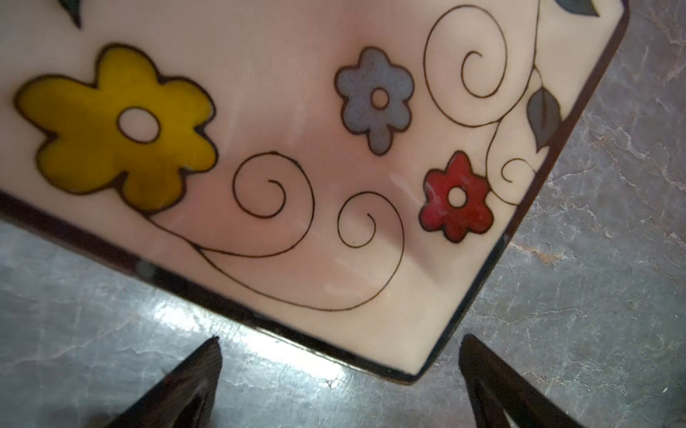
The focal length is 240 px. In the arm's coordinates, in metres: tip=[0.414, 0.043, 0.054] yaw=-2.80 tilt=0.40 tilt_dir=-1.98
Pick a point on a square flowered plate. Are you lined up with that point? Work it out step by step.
Square flowered plate: at (301, 158)
Going straight down, the gripper lands at: (328, 325)
Error right in the image ≈ -0.010 m
Error up in the image ≈ 0.070 m
Image right, in the arm's axes = (cos(yaw), sin(yaw)) = (cos(-2.80), sin(-2.80)) = (-0.942, -0.335)
Image up, in the arm's axes = (-sin(yaw), cos(yaw)) = (0.335, -0.942)
Move = error right × image right + error up × image up = -0.010 × (-0.942, -0.335) + 0.070 × (0.335, -0.942) = (0.033, -0.063) m
Target = tip + move = (0.414, 0.043) + (0.033, -0.063) = (0.447, -0.020) m
Distance to move = √(0.033² + (-0.063)²) = 0.071 m
Lined up (within 0.02 m)? 0.071 ≥ 0.02, so no
